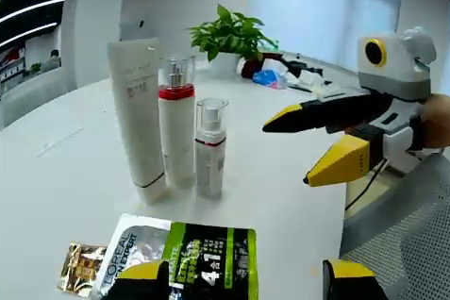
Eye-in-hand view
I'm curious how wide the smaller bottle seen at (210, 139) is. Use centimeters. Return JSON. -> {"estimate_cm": 3.1}
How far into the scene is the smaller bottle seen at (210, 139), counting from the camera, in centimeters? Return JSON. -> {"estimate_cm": 19.7}
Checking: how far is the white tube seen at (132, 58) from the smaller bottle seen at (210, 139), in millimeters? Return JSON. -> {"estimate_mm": 111}
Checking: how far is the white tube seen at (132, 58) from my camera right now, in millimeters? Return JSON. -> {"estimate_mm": 129}
